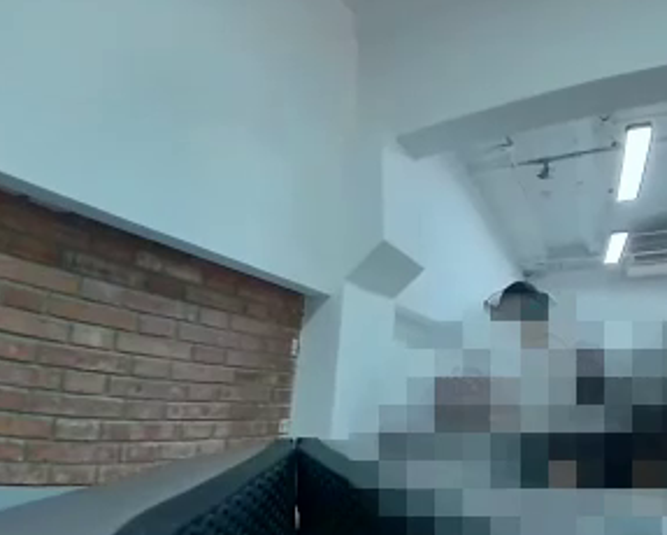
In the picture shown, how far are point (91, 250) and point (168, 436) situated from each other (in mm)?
559

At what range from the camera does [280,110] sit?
46.40 inches

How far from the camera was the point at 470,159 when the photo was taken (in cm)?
301.3

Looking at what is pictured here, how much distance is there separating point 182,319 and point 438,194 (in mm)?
2052

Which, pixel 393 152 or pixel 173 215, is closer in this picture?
pixel 173 215

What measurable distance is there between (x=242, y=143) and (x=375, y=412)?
1143 mm

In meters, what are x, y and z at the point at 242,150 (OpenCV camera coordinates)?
(-0.272, -0.363, 1.019)

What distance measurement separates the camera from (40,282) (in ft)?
2.125

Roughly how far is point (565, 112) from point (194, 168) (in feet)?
4.636

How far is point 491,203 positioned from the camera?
3.730 m

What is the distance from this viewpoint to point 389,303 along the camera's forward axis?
155.7 centimetres

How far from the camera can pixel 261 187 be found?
1.067 metres

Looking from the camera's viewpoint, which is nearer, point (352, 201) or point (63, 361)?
point (63, 361)

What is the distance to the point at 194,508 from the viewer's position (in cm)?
6.4

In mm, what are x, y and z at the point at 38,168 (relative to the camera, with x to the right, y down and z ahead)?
(-595, -206, 554)

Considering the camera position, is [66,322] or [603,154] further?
[603,154]

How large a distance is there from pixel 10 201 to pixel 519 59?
176.8cm

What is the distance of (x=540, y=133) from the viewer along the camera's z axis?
8.634 ft

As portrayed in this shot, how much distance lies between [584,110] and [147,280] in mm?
1695

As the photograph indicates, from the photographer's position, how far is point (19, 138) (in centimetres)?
52.3

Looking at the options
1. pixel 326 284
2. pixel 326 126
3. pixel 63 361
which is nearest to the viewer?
pixel 63 361

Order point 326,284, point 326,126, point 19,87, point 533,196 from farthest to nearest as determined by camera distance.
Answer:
1. point 533,196
2. point 326,126
3. point 326,284
4. point 19,87

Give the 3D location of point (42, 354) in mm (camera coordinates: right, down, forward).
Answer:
(-662, 205, 634)
